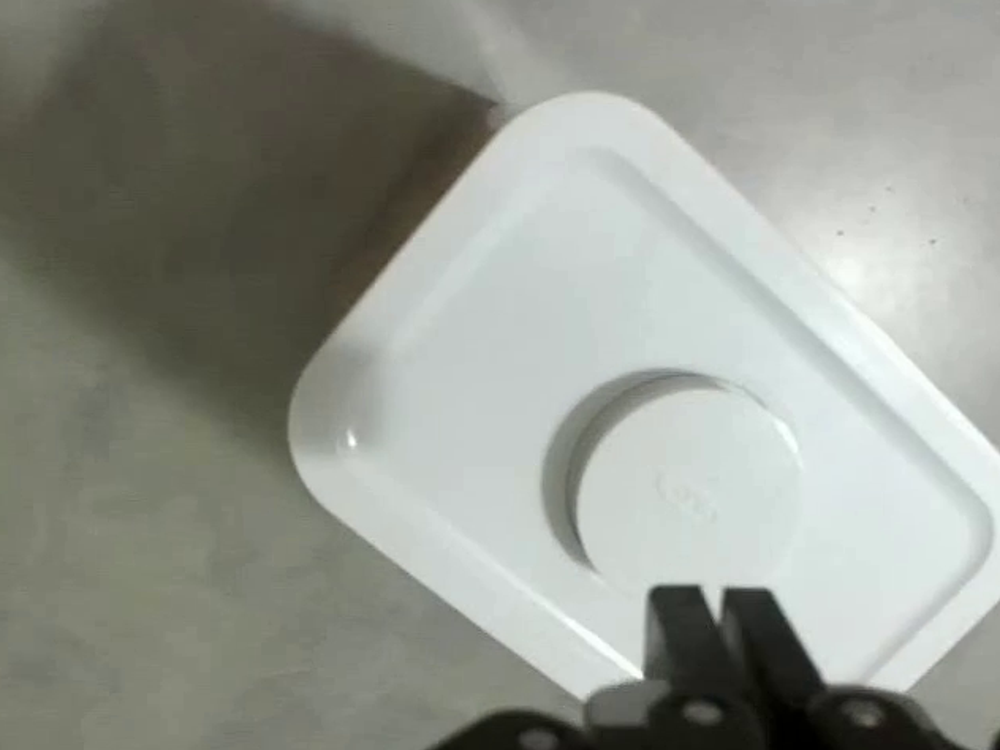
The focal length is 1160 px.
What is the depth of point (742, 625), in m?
0.159
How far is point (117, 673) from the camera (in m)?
0.437
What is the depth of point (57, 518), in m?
0.410
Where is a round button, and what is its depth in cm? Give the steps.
Location: (685, 475)
Edge pixels: (571, 492), (801, 473)
Size in the image = sqrt((801 - 571)^2 + (492 - 473)^2) = 231 px
True size ≈ 5.1 cm
Distance = focal length * true size / size in the image = 1160 * 5.1 / 231 = 25.6 cm
